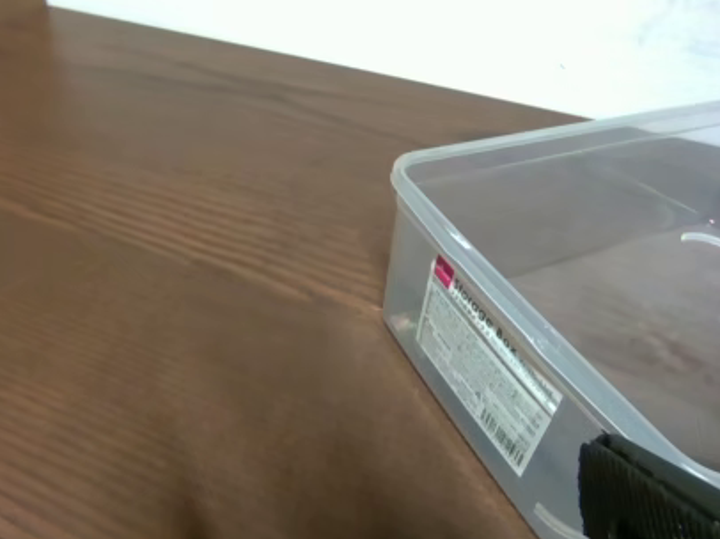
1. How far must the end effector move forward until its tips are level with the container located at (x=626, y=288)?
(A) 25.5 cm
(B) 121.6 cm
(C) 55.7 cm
(A) 25.5 cm
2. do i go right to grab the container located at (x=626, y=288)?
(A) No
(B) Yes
(B) Yes
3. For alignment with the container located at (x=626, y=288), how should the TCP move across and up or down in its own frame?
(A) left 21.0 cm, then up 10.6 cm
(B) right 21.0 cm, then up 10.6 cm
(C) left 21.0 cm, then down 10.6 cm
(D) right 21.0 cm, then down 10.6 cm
(D) right 21.0 cm, then down 10.6 cm
